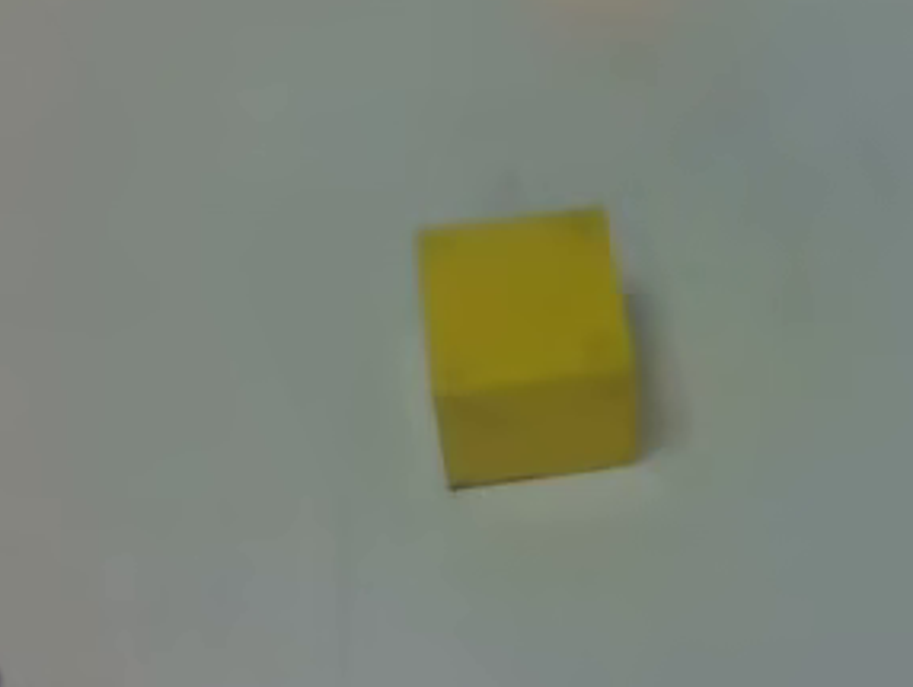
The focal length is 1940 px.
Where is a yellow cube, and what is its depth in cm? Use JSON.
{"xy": [528, 324], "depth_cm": 38.5}
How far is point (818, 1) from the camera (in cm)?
50.0
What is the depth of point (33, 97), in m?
0.47
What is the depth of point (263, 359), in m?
0.43
